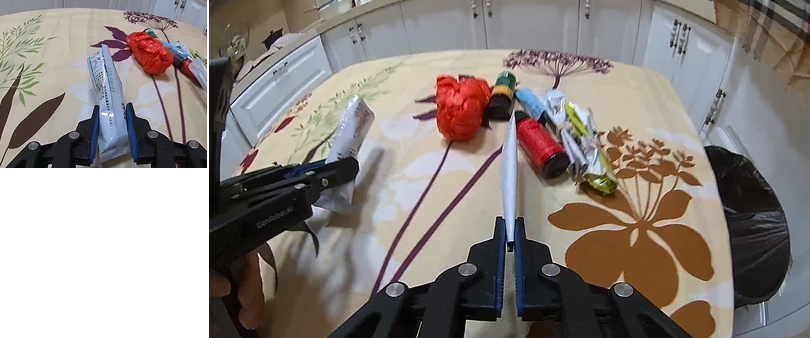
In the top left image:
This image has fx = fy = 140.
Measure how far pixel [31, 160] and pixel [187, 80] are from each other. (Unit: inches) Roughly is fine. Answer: Somewhere around 9 inches.
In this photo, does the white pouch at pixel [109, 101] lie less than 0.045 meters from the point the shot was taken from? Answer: no
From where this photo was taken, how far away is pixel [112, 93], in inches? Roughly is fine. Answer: It's 4 inches away.
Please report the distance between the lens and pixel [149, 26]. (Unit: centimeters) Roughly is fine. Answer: The depth is 30 centimeters.
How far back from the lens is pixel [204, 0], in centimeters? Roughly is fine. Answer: 51 centimeters or so.
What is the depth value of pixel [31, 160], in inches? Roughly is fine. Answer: It's about 2 inches away.
